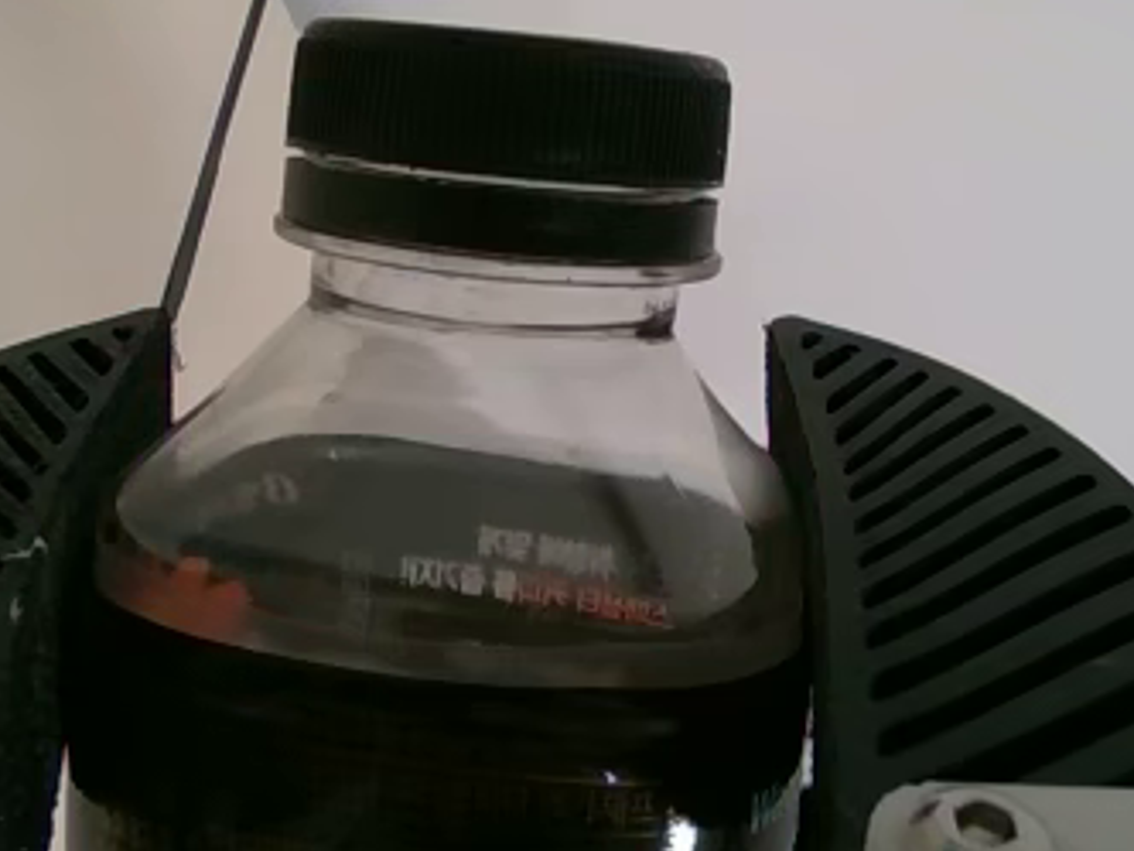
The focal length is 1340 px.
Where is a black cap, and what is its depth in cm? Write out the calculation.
Location: (544, 121)
Edges: (495, 257), (517, 36)
Size in pixels = sqrt((517 - 495)^2 + (257 - 36)^2) = 222 px
Real size: about 1.7 cm
Distance from the camera = focal length * real size / size in pixels = 1340 * 1.7 / 222 = 10.3 cm
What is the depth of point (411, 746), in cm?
8.7
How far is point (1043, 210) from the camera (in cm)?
73.4
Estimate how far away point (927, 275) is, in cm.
79.6
